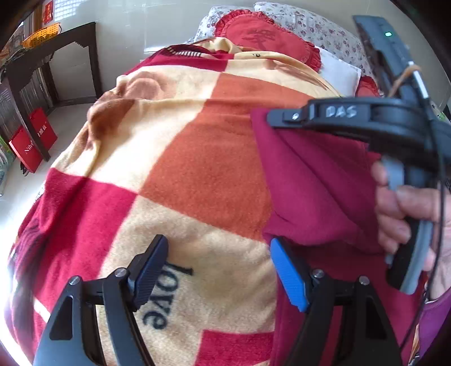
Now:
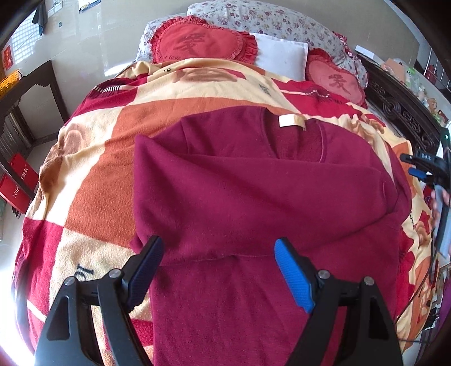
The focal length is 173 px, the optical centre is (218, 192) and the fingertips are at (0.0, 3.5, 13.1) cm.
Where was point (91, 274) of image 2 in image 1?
[189, 274]
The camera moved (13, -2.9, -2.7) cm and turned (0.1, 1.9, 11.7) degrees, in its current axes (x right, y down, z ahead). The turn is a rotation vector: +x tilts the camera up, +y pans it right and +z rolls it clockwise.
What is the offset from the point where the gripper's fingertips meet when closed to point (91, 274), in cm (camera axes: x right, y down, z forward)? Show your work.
In image 1: (189, 274)
Lens distortion: too large to triangulate
Depth by eye ≈ 13.7 cm
Right of the camera ≈ -13.9 cm
Down from the camera ≈ 9.0 cm
From the fingertips = (right, down, depth) - fingertips = (-13.9, 9.0, 13.7) - (0.0, 3.5, 13.1) = (-13.9, 5.5, 0.6) cm
Between the fingers? no
